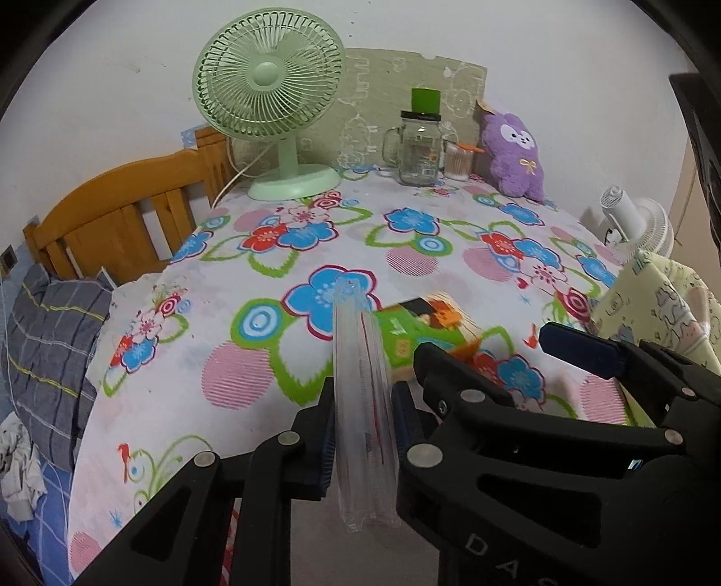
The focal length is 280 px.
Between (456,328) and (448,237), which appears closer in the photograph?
(456,328)

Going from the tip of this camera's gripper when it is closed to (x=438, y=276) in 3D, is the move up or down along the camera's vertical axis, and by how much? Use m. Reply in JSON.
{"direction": "up", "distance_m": 0.072}

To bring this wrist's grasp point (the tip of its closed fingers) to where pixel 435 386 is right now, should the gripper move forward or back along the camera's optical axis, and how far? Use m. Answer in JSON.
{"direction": "back", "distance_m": 0.042}

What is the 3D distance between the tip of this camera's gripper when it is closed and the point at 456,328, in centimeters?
8.1

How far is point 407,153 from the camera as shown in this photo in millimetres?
417

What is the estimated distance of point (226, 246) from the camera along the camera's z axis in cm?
30.6

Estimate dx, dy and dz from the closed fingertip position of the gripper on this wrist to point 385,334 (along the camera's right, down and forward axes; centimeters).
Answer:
(1.4, -2.3, 4.5)

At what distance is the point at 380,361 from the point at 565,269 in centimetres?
31.5

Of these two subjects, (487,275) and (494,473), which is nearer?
(494,473)

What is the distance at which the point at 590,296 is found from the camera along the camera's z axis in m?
0.245

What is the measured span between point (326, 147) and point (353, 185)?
0.155 meters

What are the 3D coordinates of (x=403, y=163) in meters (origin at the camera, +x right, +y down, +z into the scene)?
(0.071, -0.266, 0.434)

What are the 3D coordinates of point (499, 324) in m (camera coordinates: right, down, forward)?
(0.115, 0.008, 0.215)

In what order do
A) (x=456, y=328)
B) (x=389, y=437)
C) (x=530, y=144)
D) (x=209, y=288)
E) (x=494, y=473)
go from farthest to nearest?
(x=530, y=144), (x=209, y=288), (x=456, y=328), (x=389, y=437), (x=494, y=473)

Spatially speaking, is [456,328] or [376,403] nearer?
[376,403]

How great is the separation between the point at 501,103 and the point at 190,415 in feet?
2.499

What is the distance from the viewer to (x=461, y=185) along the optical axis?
0.481m

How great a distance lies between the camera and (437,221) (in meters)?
0.348

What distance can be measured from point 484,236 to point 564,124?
563 mm

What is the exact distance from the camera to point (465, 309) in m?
0.228

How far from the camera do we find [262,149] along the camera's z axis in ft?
1.617

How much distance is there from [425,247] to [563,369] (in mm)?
192

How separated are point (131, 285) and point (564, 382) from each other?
69.5 cm

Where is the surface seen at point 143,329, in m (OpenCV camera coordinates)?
(-0.211, 0.014, 0.205)

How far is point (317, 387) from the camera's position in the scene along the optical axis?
17.5 cm

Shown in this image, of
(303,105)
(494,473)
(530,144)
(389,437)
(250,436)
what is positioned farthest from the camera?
(530,144)

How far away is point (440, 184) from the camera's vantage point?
0.478 metres
